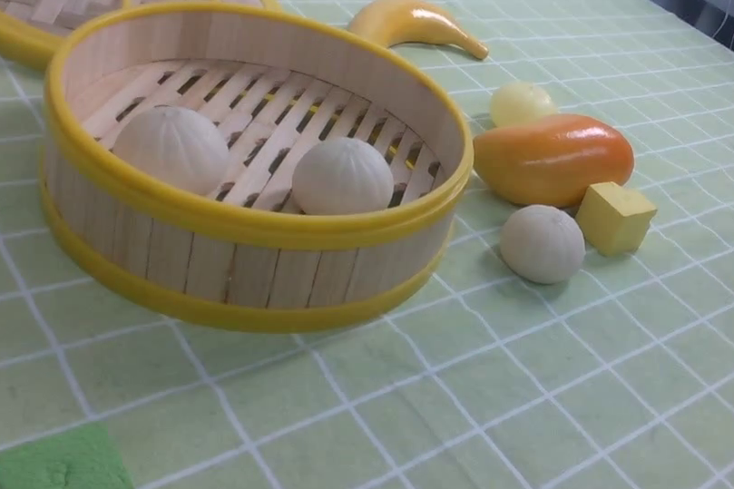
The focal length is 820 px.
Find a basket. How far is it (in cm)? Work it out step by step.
Location: (237, 264)
Edges: (46, 141), (459, 198)
Size in pixels = sqrt((459 - 46)^2 + (198 - 141)^2) = 417 px
True size: about 19.4 cm
Depth = focal length * true size / size in pixels = 820 * 19.4 / 417 = 38.1 cm
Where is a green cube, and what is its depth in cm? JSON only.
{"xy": [60, 473], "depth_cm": 26.8}
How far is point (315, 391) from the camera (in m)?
0.369
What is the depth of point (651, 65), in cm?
86.6
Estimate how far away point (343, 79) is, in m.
0.545
